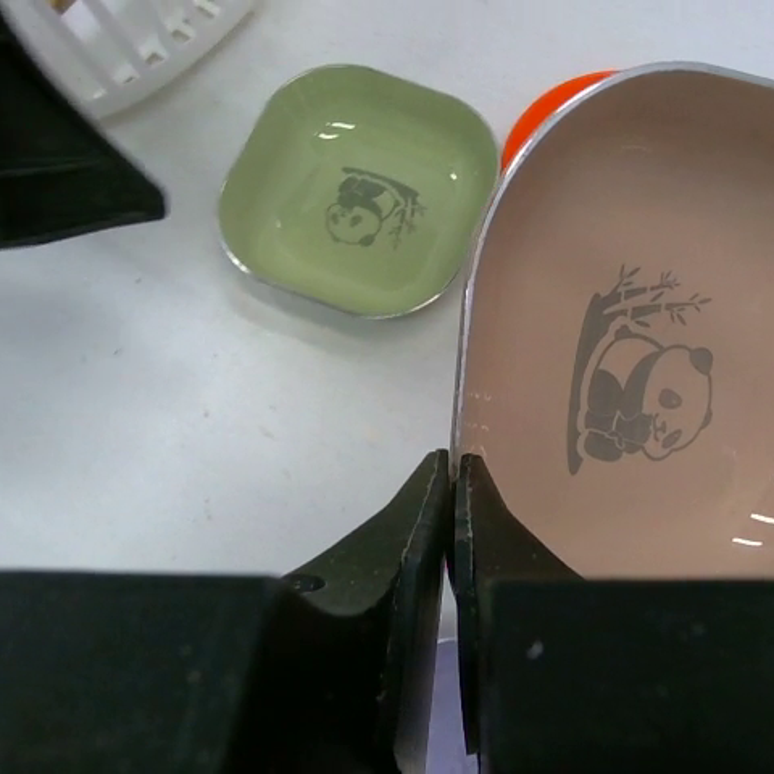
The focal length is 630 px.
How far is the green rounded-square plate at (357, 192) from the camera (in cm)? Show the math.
Physical size ≈ 14.1 cm
Opposite edges: (313, 299), (401, 79)
Apparent size = √((401 − 313)² + (299 − 79)²) = 237 px
Distance from the camera = focal length × physical size / apparent size = 630 × 14.1 / 237 = 37.5 cm
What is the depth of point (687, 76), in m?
0.13
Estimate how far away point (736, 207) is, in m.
0.17
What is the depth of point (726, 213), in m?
0.17
